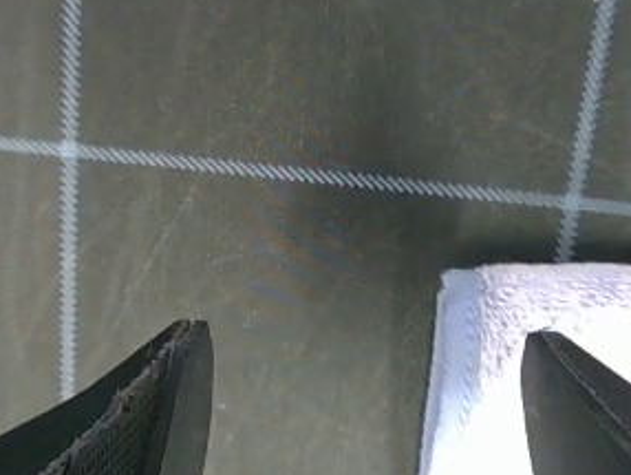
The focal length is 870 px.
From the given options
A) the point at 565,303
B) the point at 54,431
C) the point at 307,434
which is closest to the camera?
the point at 54,431

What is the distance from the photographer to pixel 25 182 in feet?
0.611

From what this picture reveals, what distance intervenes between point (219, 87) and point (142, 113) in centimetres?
1.7

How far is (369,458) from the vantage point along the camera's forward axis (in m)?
0.195

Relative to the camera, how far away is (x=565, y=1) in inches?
6.47

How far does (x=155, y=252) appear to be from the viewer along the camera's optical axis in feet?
0.615

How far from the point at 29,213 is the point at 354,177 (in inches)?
2.73

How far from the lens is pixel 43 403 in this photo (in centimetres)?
20.0

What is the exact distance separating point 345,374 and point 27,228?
2.94 inches

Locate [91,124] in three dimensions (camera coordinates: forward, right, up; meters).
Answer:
(0.181, -0.046, 0.023)

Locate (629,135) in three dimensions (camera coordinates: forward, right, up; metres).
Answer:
(0.170, 0.063, 0.020)

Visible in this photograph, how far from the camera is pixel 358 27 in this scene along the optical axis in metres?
0.170

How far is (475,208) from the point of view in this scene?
0.581 ft

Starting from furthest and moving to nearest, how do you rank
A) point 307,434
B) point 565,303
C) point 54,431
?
1. point 307,434
2. point 565,303
3. point 54,431

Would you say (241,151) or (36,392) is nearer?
(241,151)

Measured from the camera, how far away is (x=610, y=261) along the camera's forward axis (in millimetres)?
177

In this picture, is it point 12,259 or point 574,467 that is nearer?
point 574,467

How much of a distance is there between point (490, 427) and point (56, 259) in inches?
3.97

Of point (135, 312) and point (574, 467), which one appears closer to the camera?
point (574, 467)

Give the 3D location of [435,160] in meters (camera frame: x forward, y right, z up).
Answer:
(0.175, 0.025, 0.016)

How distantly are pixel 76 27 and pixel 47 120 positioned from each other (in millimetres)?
20

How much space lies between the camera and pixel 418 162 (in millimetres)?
176

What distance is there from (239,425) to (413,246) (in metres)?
0.057
